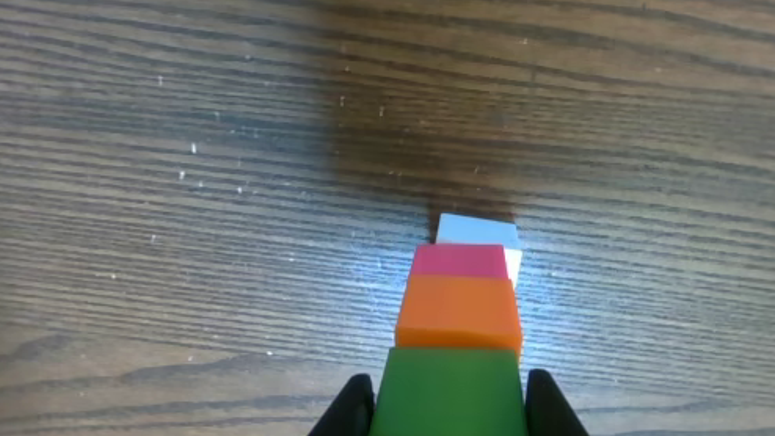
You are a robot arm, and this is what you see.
> Which fits the blank to make this true, closer to or farther from: 'the green cube at pixel (x=451, y=430) is ___ the camera than the pink cube at pixel (x=463, y=262)'?
closer to
> In a NumPy image array indexed as img[row, col] with row 0 at the top, is the row index of the green cube at pixel (x=451, y=430) larger than that of the orange cube at pixel (x=460, y=312)?
yes
